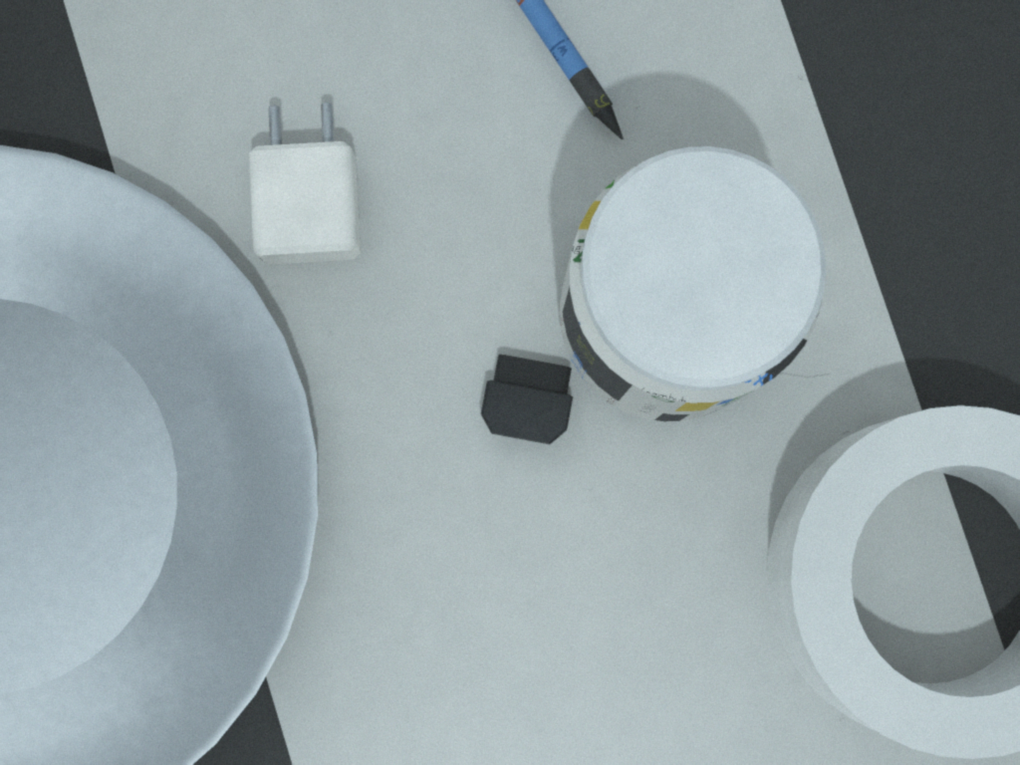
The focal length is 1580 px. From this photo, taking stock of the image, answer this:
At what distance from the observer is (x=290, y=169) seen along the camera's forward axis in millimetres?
557

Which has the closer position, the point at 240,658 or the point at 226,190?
the point at 240,658

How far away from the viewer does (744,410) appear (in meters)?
0.573

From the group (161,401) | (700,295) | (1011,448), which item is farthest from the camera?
(161,401)

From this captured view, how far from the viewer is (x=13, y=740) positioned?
1.807 feet

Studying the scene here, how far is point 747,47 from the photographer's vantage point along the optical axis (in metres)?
0.586

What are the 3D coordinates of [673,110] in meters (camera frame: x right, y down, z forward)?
(0.061, -0.101, 0.584)

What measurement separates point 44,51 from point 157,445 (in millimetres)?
154

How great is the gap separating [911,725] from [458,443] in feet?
0.602

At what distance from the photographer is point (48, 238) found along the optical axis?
0.565 m

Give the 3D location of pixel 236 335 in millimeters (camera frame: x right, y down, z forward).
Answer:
(-97, -17, 557)

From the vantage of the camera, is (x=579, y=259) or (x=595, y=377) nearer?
(x=579, y=259)

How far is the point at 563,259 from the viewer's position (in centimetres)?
57.8

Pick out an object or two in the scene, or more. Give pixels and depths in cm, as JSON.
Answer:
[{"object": "jar", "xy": [691, 283], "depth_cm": 47.0}]

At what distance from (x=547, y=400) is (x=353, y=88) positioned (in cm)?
13.8

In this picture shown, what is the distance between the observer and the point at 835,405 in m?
0.573

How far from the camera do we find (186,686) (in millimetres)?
547

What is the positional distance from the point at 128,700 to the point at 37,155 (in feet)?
0.639
